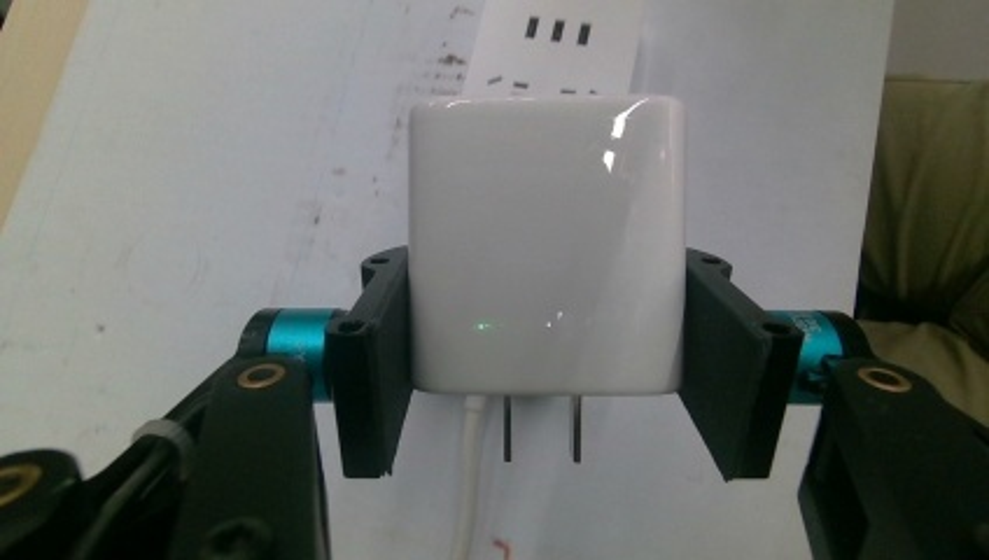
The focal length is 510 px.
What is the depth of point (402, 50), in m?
0.320
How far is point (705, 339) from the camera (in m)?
0.086
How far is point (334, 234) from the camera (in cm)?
29.7
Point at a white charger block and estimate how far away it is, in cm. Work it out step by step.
Pixel: (546, 264)
Edges: (546, 99), (546, 393)
Span in the image = 393 - 99 = 294 px
Physical span: about 5.1 cm
Distance = focal length * physical span / span in the image = 510 * 5.1 / 294 = 8.8 cm
